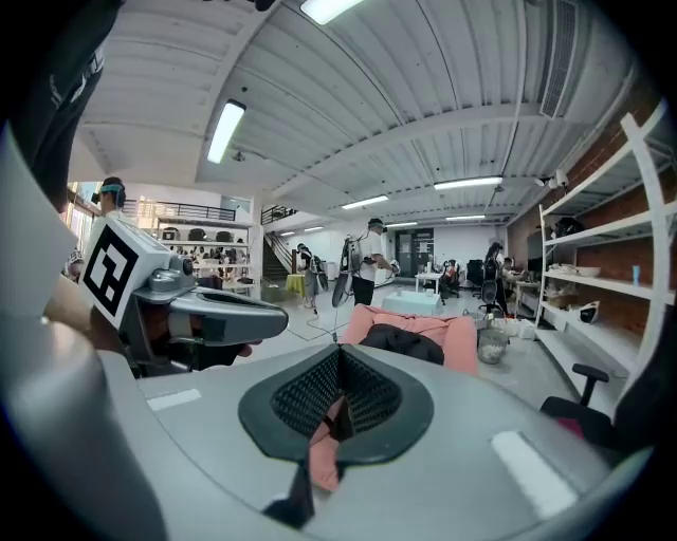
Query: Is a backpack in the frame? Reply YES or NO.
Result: YES
